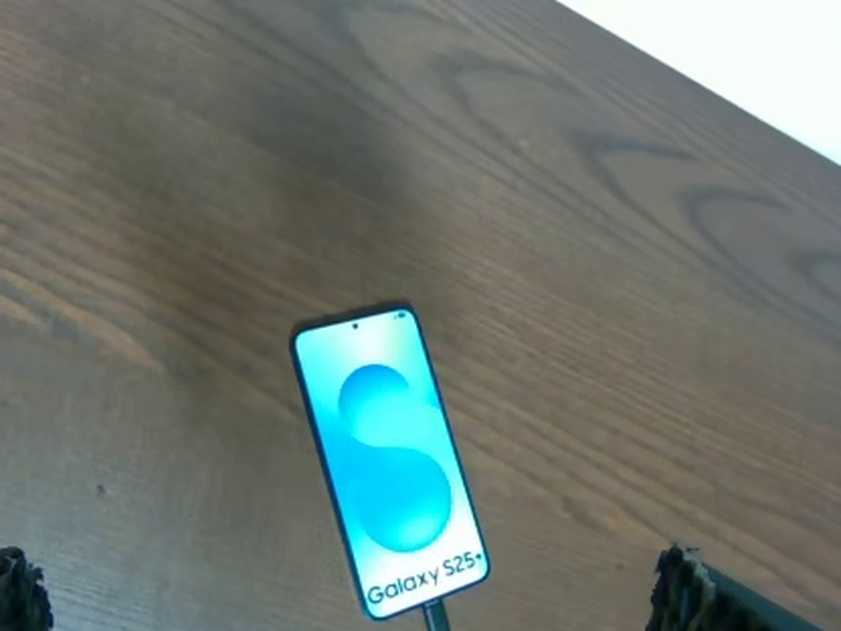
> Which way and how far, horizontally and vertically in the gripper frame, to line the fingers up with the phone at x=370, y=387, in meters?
right by 0.009; down by 0.097
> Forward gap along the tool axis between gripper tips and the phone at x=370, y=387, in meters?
0.248
